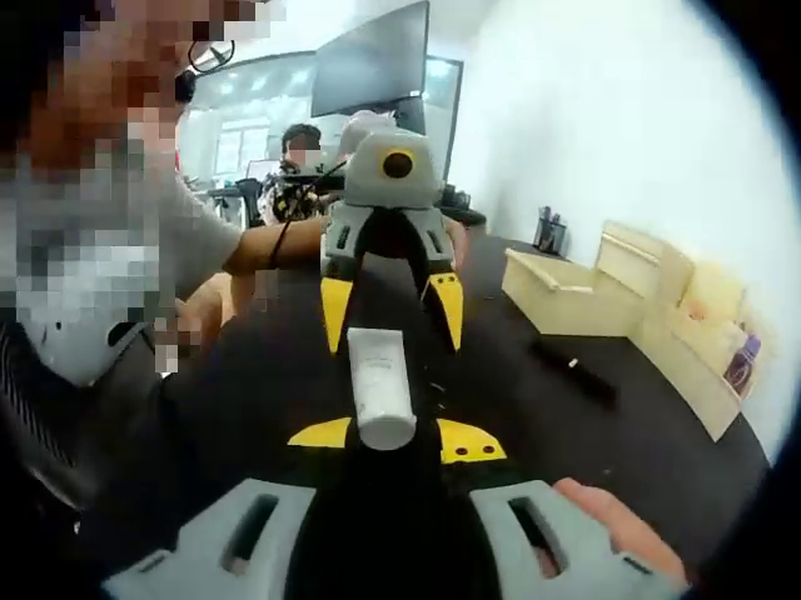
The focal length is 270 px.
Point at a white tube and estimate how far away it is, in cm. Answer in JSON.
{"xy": [384, 418], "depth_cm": 10.8}
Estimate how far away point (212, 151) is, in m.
2.07
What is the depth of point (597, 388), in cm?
17.3
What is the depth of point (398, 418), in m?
0.11
